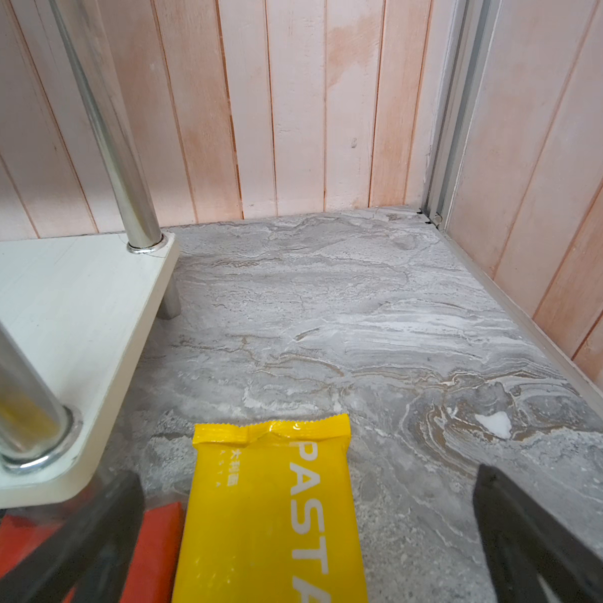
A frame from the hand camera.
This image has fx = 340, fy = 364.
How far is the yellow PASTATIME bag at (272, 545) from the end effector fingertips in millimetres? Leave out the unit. 79
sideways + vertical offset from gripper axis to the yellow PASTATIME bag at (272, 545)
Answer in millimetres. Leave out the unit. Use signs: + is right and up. (-13, -74)
